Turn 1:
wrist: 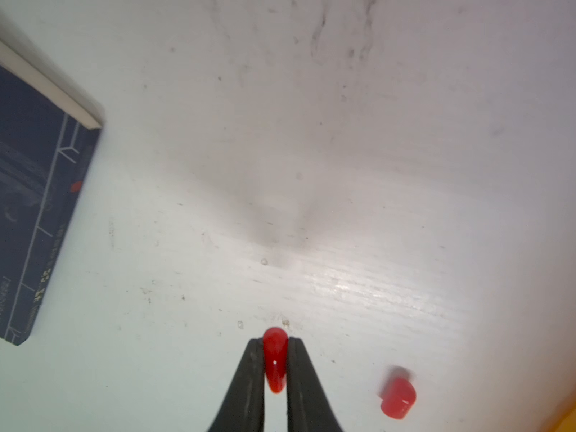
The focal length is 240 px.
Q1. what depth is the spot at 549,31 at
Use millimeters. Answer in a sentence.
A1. The range from the camera to the spot at 549,31 is 78 mm.

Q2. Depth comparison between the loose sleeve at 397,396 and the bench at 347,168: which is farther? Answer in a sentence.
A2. Comparing the loose sleeve at 397,396 with the bench at 347,168, the object at greater depth is the loose sleeve.

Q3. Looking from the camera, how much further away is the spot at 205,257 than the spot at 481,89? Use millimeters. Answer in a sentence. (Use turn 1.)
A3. From the viewpoint, the spot at 205,257 is farther than the spot at 481,89 by approximately 42 mm.

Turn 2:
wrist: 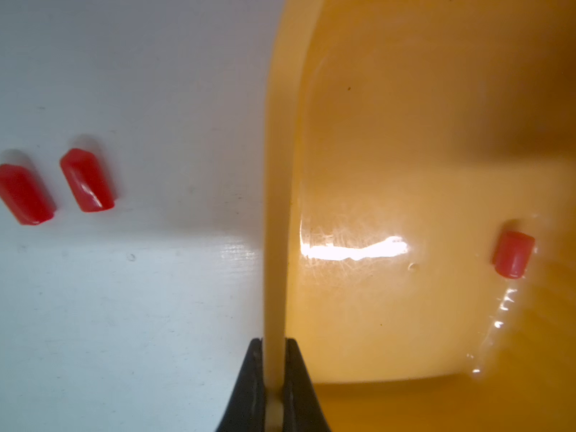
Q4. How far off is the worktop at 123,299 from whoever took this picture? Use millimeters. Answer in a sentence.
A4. The estimated depth of the worktop at 123,299 from the camera is 124 mm.

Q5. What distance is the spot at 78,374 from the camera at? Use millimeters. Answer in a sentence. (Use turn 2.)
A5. The camera is separated from the spot at 78,374 by 139 mm.

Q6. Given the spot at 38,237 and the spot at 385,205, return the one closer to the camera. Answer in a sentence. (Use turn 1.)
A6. Comparing the spot at 38,237 and the spot at 385,205, the smaller distance from the camera belongs to the spot at 385,205.

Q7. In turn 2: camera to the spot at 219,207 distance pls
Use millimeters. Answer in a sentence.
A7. The distance between the lens and the spot at 219,207 is 114 mm.

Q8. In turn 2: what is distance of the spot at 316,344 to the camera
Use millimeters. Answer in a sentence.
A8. Seen from the camera, the spot at 316,344 lies at a depth of 153 mm.

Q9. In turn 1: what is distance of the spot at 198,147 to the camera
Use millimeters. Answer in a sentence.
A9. Along the camera's viewing axis, the spot at 198,147 is 106 mm out.

